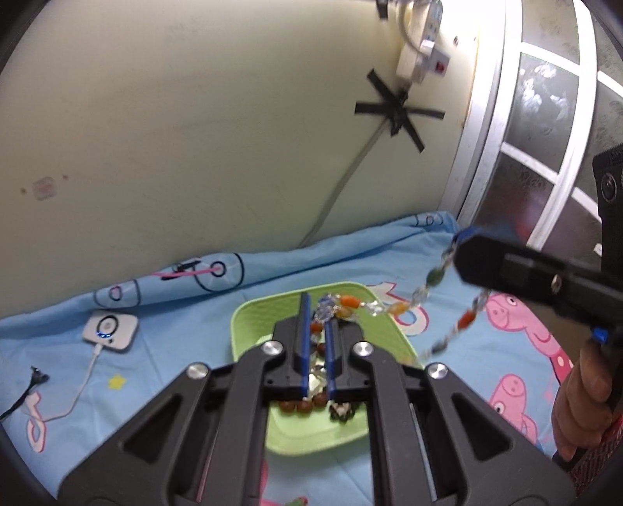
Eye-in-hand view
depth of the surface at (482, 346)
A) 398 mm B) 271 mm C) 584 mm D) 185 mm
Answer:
B)
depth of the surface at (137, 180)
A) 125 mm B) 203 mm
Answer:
B)
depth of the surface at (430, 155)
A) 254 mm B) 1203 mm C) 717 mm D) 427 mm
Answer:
D)
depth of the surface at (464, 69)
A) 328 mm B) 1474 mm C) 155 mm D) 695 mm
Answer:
A)
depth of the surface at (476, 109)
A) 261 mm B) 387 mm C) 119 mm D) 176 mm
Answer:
B)
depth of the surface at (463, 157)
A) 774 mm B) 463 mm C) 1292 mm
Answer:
B)
